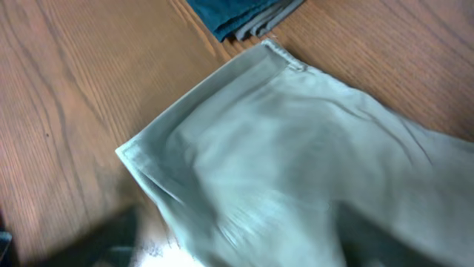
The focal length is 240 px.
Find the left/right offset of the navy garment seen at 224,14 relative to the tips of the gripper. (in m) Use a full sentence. To be in line with the navy garment seen at 224,14, the fingertips should slide 0.015 meters left.
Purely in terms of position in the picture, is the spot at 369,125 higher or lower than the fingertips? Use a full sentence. In the picture, the spot at 369,125 appears higher than the fingertips.
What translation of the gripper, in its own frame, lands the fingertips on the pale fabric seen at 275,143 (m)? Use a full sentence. The TCP reaches the pale fabric seen at 275,143 after a tool-frame translation of 0.044 meters right, 0.051 meters down and 0.166 meters forward.
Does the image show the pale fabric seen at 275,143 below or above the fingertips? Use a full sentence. The pale fabric seen at 275,143 appears above the fingertips in the image.
